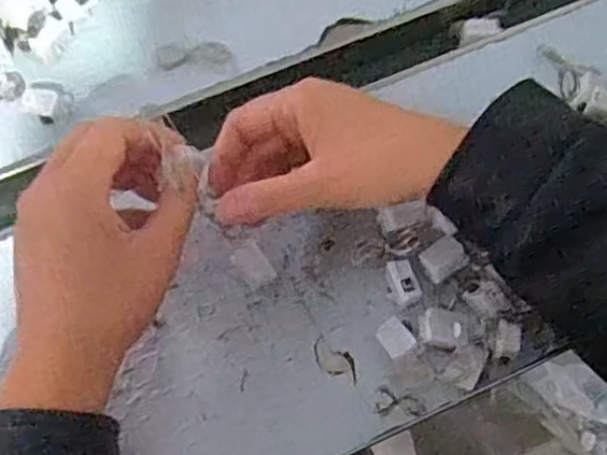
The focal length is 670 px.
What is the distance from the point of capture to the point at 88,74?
0.49m

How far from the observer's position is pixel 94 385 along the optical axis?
32.3 cm

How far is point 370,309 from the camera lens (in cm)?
40.5

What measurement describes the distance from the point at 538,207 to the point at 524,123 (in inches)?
1.84

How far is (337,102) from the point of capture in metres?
0.36

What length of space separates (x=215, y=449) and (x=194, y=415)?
24 millimetres

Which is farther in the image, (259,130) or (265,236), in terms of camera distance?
(265,236)

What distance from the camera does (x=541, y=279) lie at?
376 mm

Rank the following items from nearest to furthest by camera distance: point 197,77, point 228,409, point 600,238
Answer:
point 600,238 → point 228,409 → point 197,77

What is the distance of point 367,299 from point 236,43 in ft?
0.67

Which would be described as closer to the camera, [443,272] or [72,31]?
[443,272]

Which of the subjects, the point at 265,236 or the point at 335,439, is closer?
the point at 335,439

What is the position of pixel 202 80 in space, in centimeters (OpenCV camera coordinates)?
(-6.5, -9.6, 47.8)

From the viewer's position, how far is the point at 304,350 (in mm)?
401

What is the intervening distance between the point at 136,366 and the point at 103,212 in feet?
0.36

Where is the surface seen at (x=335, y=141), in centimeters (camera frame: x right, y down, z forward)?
(1.8, -4.4, 36.1)

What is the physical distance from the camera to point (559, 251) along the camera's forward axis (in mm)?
369

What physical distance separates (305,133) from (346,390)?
148mm

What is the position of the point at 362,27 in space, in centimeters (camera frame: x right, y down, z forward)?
(4.3, -13.6, 48.9)

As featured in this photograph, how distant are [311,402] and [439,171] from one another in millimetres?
153

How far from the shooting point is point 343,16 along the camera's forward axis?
492 millimetres

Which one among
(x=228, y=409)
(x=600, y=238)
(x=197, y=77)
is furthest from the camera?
(x=197, y=77)

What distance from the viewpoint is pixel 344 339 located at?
1.309ft
